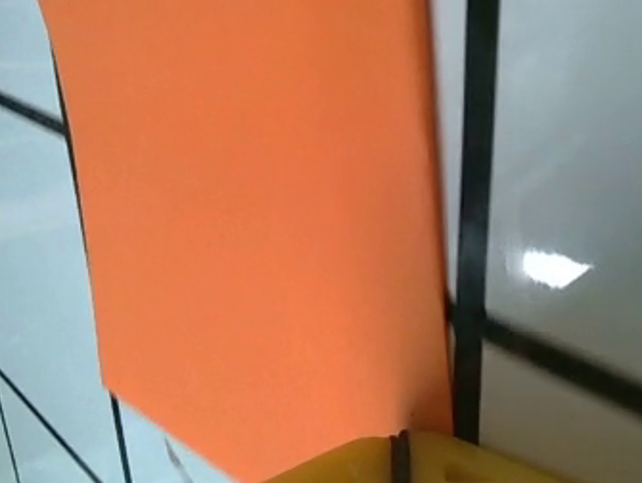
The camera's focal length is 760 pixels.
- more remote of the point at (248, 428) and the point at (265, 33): point at (248, 428)
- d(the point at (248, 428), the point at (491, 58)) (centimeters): 7.8
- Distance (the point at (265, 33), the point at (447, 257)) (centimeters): 3.3
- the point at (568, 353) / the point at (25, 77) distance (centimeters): 13.0
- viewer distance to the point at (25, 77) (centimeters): 16.0
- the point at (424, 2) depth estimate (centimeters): 7.1
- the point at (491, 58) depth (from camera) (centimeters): 6.8
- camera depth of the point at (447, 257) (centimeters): 8.1
